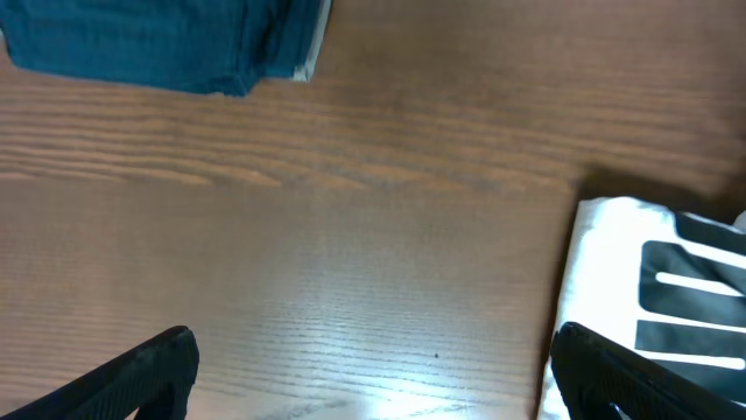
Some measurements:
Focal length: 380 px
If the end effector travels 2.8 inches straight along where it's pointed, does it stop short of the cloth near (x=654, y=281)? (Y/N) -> Y.
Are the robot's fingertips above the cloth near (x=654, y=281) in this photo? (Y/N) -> N.
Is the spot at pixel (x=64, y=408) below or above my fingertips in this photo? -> Below.
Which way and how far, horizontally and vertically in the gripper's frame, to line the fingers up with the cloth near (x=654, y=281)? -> 8.6 inches to the right; 4.2 inches down.
